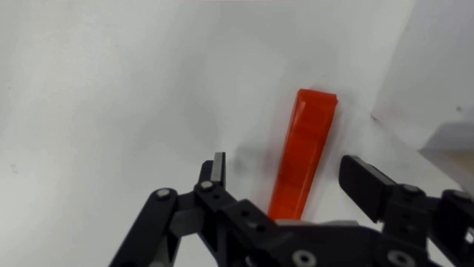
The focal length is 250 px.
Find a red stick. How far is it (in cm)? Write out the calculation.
Pixel: (305, 151)
Edge pixels: (282, 151), (320, 160)
Apparent span = √((320 − 282)² + (160 − 151)²) = 39 px
Physical span ≈ 2.2 cm
Distance from the camera = focal length × physical span / apparent span = 250 × 2.2 / 39 = 14.1 cm
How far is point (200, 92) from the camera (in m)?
0.159
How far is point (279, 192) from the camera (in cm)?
16.0
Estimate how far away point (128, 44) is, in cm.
15.6
